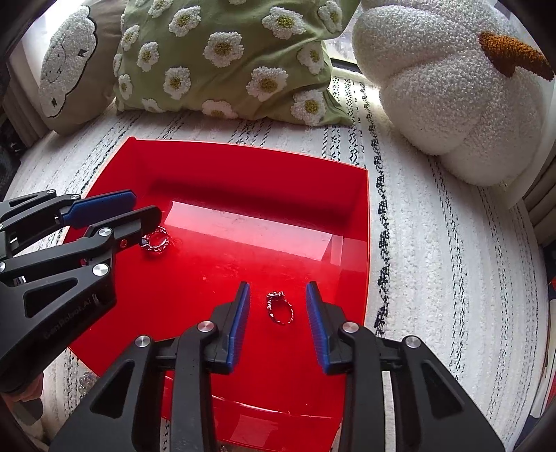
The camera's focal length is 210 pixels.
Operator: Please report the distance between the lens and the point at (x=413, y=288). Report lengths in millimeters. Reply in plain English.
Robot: The depth of the point at (x=413, y=288) is 152 mm.
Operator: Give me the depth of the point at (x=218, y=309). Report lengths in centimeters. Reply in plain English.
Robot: Along the camera's viewing axis, the point at (x=218, y=309) is 9.2 cm out.
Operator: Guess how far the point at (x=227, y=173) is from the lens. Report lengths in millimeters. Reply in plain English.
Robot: In camera coordinates, the point at (x=227, y=173) has a depth of 166 mm.
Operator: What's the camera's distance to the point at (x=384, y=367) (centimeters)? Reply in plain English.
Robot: The depth of the point at (x=384, y=367) is 6.2 cm.
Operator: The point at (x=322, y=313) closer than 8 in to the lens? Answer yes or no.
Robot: yes
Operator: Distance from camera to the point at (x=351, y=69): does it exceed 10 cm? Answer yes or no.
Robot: yes
